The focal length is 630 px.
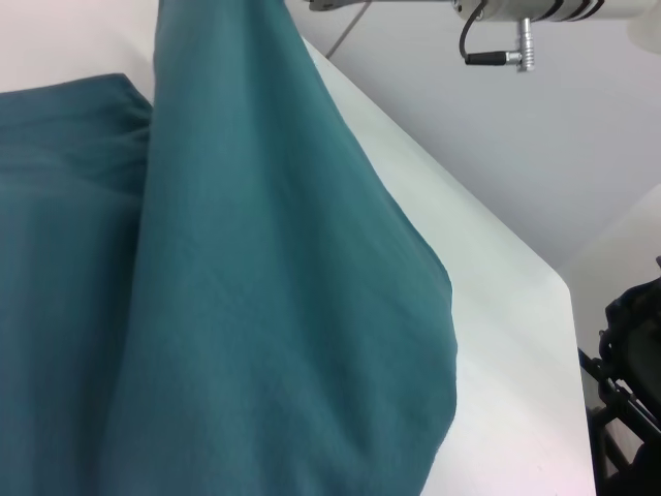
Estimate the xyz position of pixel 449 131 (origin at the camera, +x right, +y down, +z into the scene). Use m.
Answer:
(0.150, -0.145, 0.754)

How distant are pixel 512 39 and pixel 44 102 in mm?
546

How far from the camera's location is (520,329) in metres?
0.531

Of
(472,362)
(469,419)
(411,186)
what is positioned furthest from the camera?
(411,186)

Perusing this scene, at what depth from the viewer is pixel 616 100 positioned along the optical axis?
2.265 ft

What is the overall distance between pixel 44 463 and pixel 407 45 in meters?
0.654

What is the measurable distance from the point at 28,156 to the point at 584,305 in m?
2.479

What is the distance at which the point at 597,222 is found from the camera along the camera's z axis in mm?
741

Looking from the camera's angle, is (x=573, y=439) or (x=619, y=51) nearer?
(x=573, y=439)

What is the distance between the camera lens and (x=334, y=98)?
0.639 meters

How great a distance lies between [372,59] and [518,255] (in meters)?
0.288

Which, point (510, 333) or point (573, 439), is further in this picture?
point (510, 333)

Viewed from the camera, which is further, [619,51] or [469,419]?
[619,51]

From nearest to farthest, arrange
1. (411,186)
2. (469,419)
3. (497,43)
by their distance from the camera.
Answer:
1. (469,419)
2. (411,186)
3. (497,43)

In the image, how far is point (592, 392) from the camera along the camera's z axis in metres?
2.424

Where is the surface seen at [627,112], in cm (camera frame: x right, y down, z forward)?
(32.9, -15.3, 69.0)

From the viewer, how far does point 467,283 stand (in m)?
0.527

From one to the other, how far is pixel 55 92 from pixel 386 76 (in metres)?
0.499

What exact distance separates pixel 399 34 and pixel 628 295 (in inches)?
65.75

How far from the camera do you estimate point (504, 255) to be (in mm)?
651

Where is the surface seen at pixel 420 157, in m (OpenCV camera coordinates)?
(0.107, -0.105, 0.697)

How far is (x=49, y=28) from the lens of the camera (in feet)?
1.214

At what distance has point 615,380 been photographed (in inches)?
79.22
